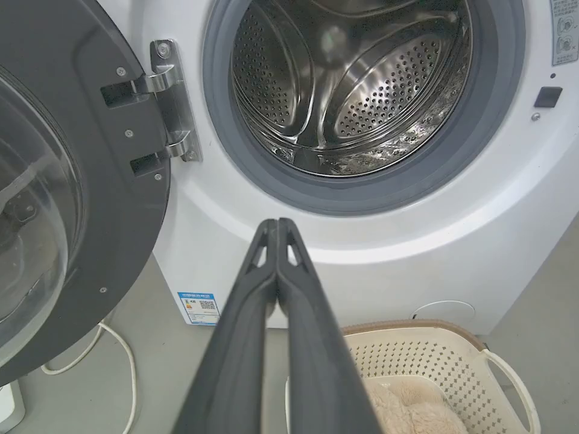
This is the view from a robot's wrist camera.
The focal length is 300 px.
Operator: the depth at the surface at (64, 136)? Round it.
Robot: Depth: 25 cm.
Operator: How far is the surface at (171, 364) from where the picture was taken? Round it.
Robot: Approximately 58 cm.
Operator: Need the closer of the surface at (63, 374) and the surface at (413, 251) to the camera.
Robot: The nearer one is the surface at (413, 251).
Operator: From where this photo was taken, how far away is the surface at (359, 314)? Round it.
Robot: Roughly 55 cm.
Operator: Please estimate how far the surface at (63, 374) lies from the basket at (446, 368). Round it.
Robot: 72 cm
Operator: How far off is the surface at (351, 172) from whoever took this picture? Round it.
Robot: I'd say 49 cm.
